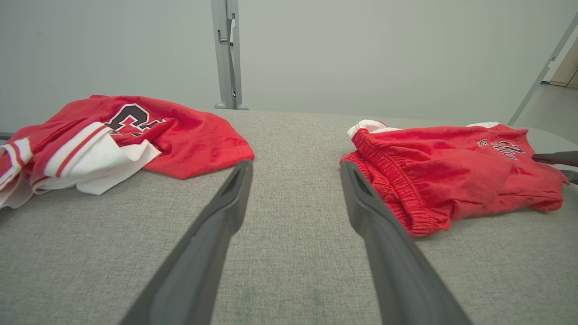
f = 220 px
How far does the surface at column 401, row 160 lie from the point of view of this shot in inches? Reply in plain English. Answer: Around 8 inches.
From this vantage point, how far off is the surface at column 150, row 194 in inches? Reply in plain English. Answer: Depth: 8 inches.
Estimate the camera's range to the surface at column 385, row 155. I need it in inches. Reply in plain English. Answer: I'd say 9 inches.
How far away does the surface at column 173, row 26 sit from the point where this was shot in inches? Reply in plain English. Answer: I'd say 22 inches.
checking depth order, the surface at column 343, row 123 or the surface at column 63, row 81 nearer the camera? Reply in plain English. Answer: The surface at column 343, row 123 is closer.
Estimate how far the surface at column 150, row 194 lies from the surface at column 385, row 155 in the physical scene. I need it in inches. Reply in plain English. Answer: Roughly 9 inches in a straight line.
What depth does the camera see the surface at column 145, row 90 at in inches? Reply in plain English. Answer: About 25 inches.
